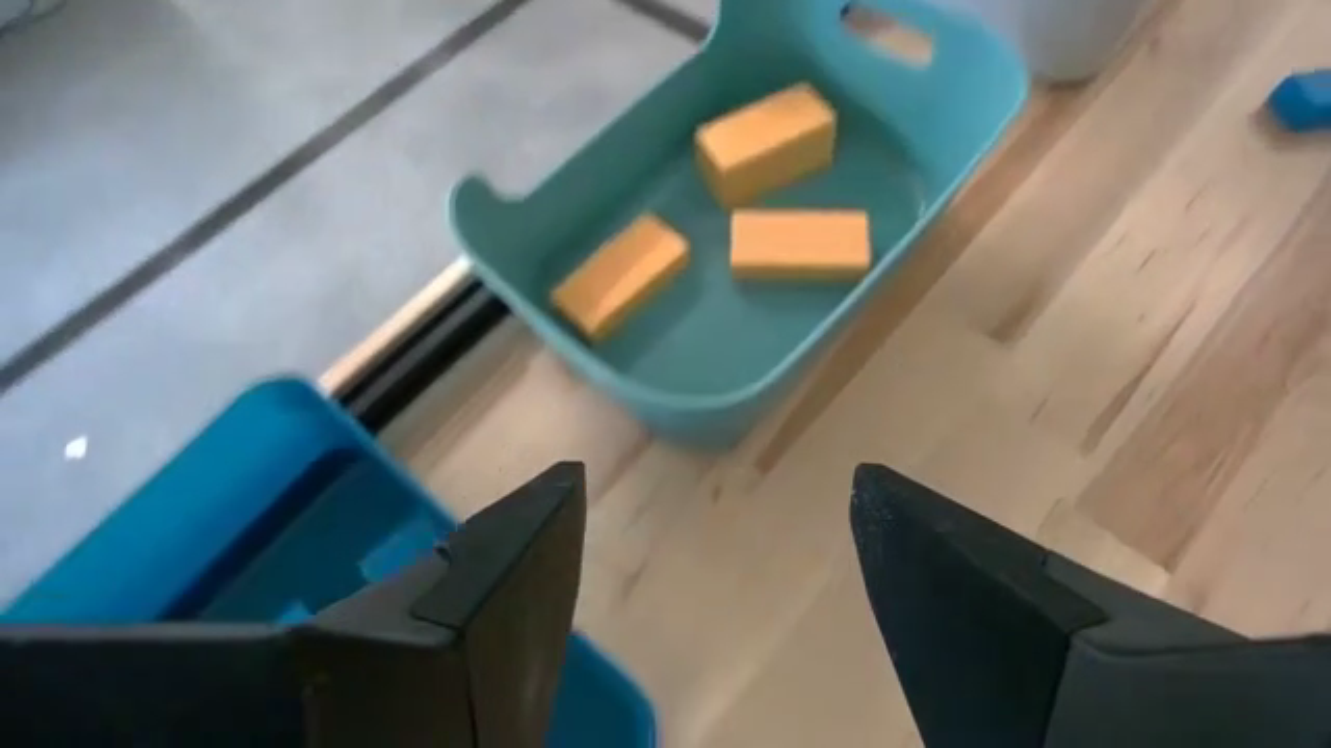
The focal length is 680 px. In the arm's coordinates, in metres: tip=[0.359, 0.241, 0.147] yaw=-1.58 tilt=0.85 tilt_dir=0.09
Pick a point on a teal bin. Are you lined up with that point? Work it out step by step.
Teal bin: pixel (703, 356)
Going straight down, the gripper lands at: (746, 636)
Offset right in the image ≈ -0.013 m
Offset up in the image ≈ 0.116 m
Image right, in the arm's axes = (cos(yaw), sin(yaw)) = (cos(-1.58), sin(-1.58)) = (-0.009, -1.000)
Image up, in the arm's axes = (-sin(yaw), cos(yaw)) = (1.000, -0.009)
Move = offset right × image right + offset up × image up = -0.013 × (-0.009, -1.000) + 0.116 × (1.000, -0.009) = (0.116, 0.012) m
Target = tip + move = (0.359, 0.241) + (0.116, 0.012) = (0.475, 0.253) m
Length of the move = √(0.116² + 0.012²) = 0.117 m
Lined up (within 0.02 m)? 0.117 ≥ 0.02, so no
